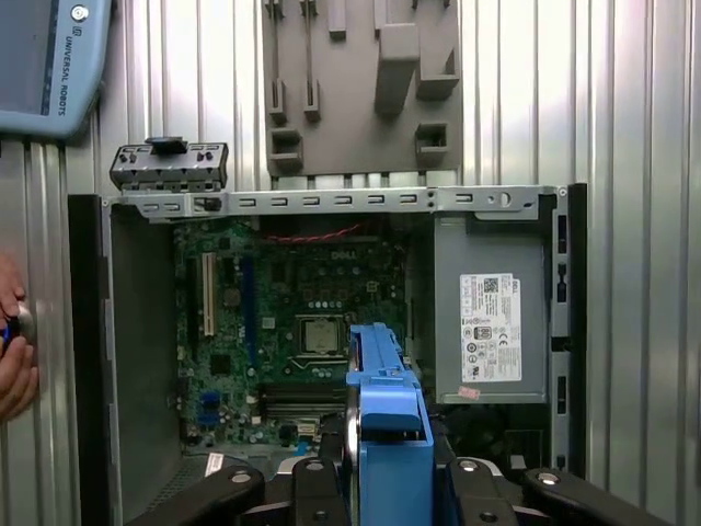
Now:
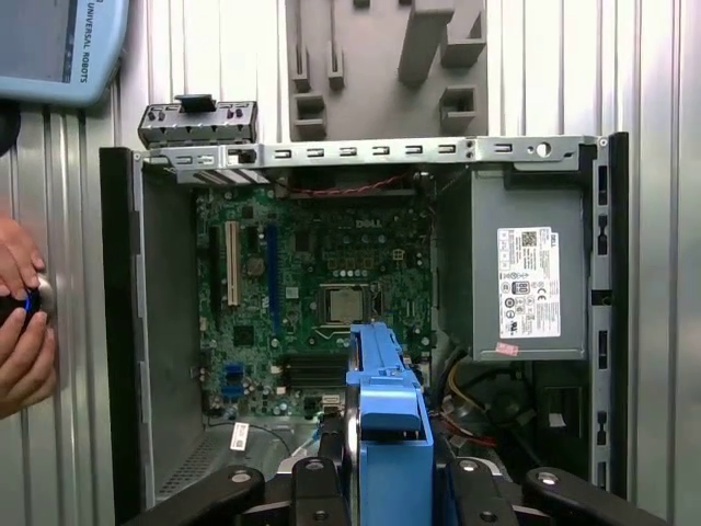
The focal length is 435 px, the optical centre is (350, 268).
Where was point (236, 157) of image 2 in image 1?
[201, 205]
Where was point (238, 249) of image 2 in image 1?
[214, 280]
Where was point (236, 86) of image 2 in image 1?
[214, 117]
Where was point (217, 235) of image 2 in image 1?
[194, 266]
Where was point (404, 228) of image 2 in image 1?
[378, 260]
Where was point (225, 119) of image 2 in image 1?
[195, 162]
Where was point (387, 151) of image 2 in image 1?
[349, 201]
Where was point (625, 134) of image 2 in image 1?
[584, 184]
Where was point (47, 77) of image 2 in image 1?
[26, 109]
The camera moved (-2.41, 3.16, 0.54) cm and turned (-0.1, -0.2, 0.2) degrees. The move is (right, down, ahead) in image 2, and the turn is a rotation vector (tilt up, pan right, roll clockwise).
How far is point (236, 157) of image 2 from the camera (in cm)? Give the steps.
Same point in image 1: (201, 205)
Lens distortion: small
Without the rotation = (201, 205) rotated by (0.1, 0.2, -0.2) degrees = (202, 205)
Shift in y = 205 − 157 = 48 px
Pixels from centre = 205 − 268 = -63 px
Depth = (focal length × move down − pixels from centre × move ahead) ÷ shift = (435 × 3.16 − (-63) × 0.54) ÷ 48 = (1374.6 − (-34.02)) ÷ 48 = 1408.62 ÷ 48 = 29.3 cm
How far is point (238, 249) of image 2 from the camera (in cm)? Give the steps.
Same point in image 1: (214, 280)
Lens distortion: small
Without the rotation = (214, 280) rotated by (0.1, 0.2, -0.2) degrees = (216, 280)
Shift in y = 280 − 249 = 31 px
Pixels from centre = 280 − 268 = 12 px
Depth = (focal length × move down − pixels from centre × move ahead) ÷ shift = (435 × 3.16 − 12 × 0.54) ÷ 31 = (1374.6 − 6.48) ÷ 31 = 1368.12 ÷ 31 = 44.1 cm
